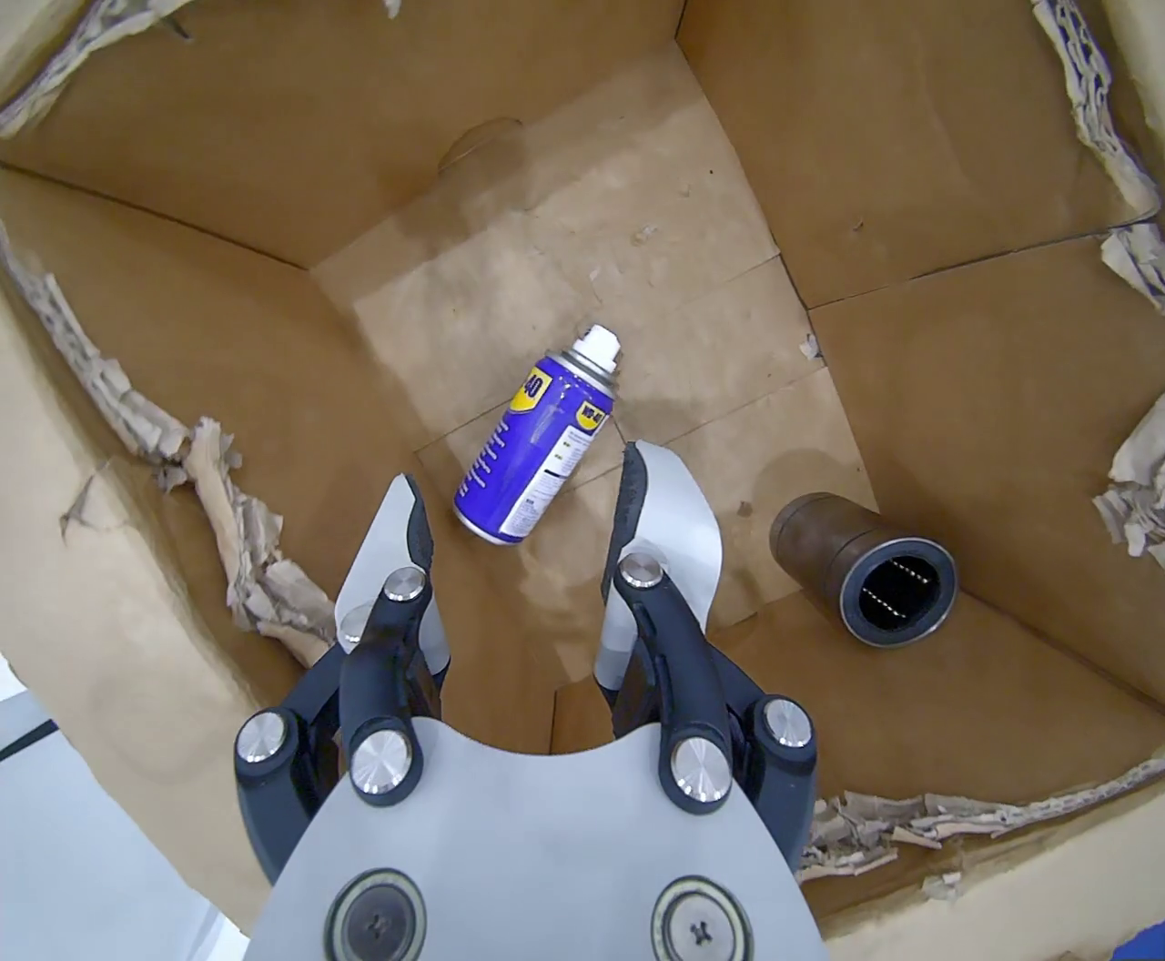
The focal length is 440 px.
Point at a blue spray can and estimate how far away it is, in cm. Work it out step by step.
Location: (541, 438)
Edge pixels: (475, 534), (611, 332)
Apparent size = √((611 − 475)² + (534 − 332)²) = 244 px
Real size ≈ 11.7 cm
Depth = focal length × real size ÷ apparent size = 440 × 11.7 ÷ 244 = 21.1 cm
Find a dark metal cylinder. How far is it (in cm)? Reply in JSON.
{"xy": [860, 564], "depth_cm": 17.4}
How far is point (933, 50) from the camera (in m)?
0.095
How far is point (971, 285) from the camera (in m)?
0.122
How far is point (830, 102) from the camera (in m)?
0.137
